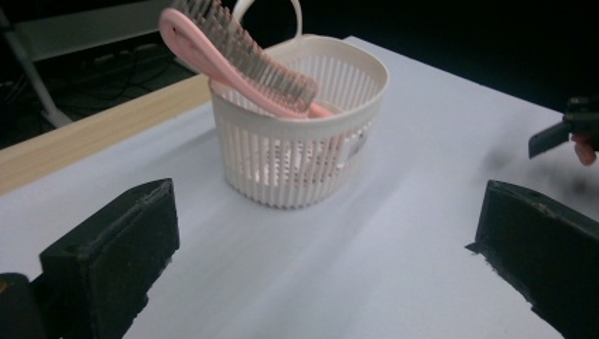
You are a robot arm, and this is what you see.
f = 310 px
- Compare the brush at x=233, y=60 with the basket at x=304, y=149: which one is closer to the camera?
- The brush is closer to the camera.
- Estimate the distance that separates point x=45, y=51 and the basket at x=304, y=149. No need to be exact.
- About 60 inches apart.
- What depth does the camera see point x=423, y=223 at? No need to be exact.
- Around 11 inches.
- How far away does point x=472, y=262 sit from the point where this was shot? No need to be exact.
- 10 inches, roughly.
